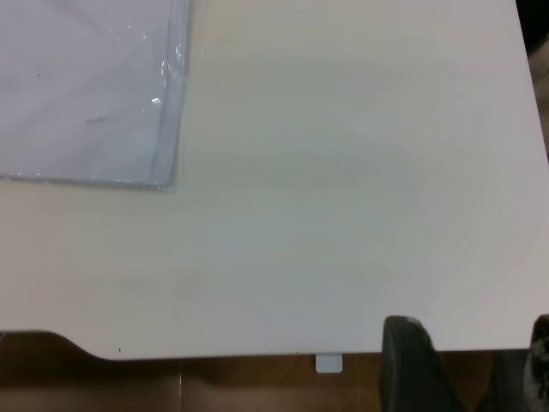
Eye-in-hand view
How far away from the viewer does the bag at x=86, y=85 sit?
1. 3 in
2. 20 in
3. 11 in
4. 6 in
2
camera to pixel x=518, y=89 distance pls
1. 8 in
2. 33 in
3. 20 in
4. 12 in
3
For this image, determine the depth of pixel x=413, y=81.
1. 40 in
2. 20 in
2
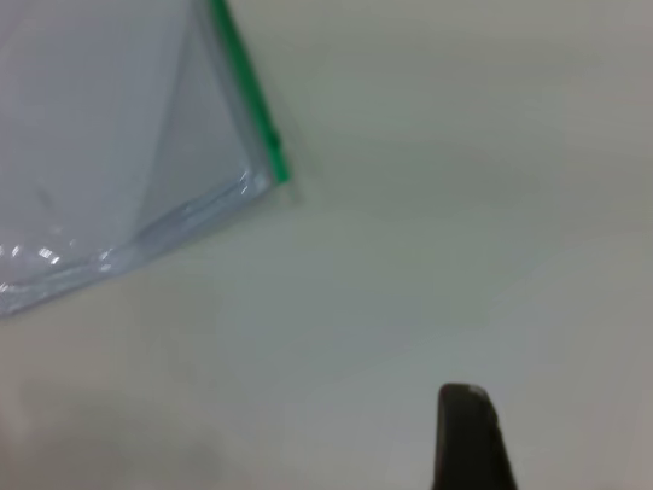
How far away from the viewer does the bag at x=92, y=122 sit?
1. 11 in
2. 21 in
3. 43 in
2
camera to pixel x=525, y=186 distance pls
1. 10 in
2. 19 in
2
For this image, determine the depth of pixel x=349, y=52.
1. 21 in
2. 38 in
1
